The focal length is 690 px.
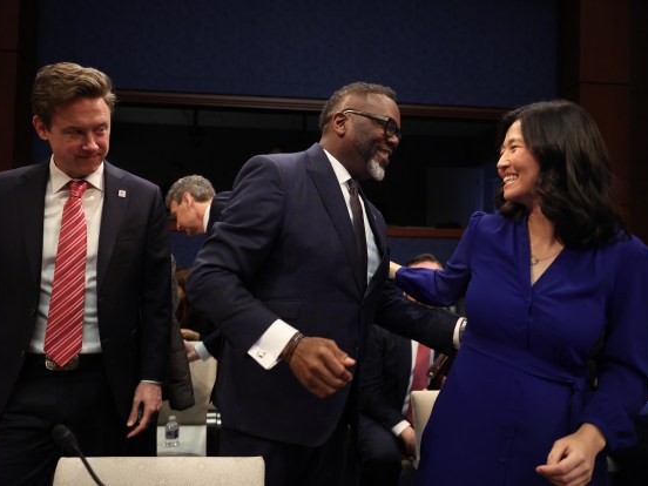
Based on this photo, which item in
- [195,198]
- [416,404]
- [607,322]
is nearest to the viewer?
[607,322]

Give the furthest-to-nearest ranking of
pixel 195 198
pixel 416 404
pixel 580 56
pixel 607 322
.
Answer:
pixel 580 56 > pixel 195 198 > pixel 416 404 > pixel 607 322

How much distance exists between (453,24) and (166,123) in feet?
19.1

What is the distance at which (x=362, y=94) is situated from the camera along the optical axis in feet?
5.77

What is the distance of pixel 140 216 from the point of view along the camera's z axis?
5.76ft

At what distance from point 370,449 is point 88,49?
397 centimetres

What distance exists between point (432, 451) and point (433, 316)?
435mm

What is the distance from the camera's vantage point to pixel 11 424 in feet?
5.23

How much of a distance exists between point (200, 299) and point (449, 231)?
4.66m

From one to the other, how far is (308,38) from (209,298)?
4.62 meters

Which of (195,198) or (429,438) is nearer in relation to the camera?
(429,438)

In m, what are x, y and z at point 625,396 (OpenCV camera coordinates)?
(0.57, 0.29, 1.31)

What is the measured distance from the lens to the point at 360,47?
18.7ft

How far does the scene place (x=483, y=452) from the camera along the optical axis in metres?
1.37

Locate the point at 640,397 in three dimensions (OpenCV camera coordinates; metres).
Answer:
(0.61, 0.30, 1.33)

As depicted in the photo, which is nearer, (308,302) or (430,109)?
(308,302)

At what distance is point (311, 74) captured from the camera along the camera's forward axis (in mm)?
5655

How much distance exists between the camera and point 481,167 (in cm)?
977

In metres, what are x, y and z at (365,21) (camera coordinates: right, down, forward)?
(0.35, -1.84, 5.69)

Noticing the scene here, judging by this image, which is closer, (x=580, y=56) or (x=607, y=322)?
(x=607, y=322)

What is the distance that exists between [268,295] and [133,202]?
0.50 meters

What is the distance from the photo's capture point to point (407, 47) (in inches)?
226

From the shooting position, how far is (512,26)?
230 inches
